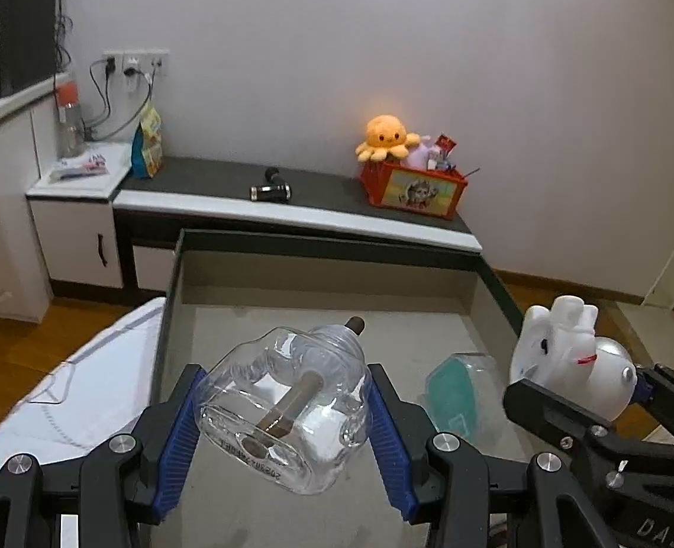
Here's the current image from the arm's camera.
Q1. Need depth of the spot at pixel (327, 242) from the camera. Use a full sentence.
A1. The estimated depth of the spot at pixel (327, 242) from the camera is 0.297 metres.

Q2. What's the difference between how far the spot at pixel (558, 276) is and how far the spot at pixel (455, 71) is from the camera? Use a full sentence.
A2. Taking the spot at pixel (455, 71) as the reference, the spot at pixel (558, 276) is farther away by 0.764 metres.

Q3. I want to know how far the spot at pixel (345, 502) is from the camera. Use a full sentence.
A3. The distance between the lens and the spot at pixel (345, 502) is 0.187 metres.

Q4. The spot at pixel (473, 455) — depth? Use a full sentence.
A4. The depth at the spot at pixel (473, 455) is 0.073 metres.

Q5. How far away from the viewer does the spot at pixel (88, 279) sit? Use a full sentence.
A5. In this image, the depth of the spot at pixel (88, 279) is roughly 1.017 metres.

